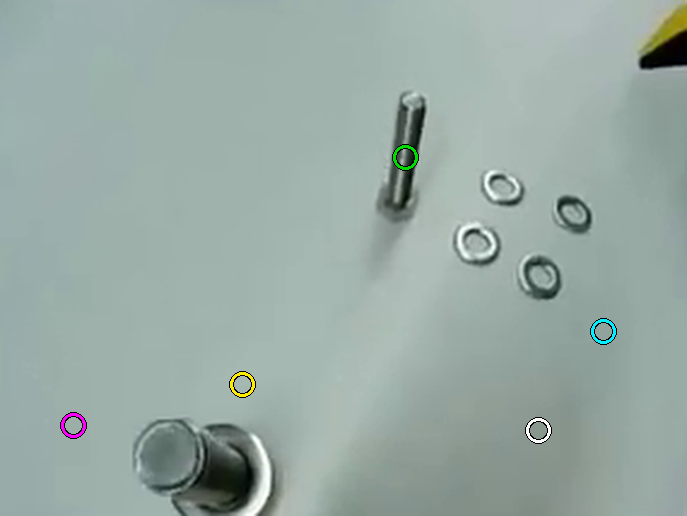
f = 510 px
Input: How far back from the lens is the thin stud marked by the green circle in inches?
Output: About 7.4 inches.
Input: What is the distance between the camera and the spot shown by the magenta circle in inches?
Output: About 6.8 inches.
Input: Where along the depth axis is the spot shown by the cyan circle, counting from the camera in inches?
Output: About 7.7 inches.
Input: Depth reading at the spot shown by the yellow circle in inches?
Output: About 7.2 inches.
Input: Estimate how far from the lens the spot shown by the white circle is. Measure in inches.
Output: About 6.9 inches.
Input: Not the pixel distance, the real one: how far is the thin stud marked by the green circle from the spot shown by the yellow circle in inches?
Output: About 4.1 inches.
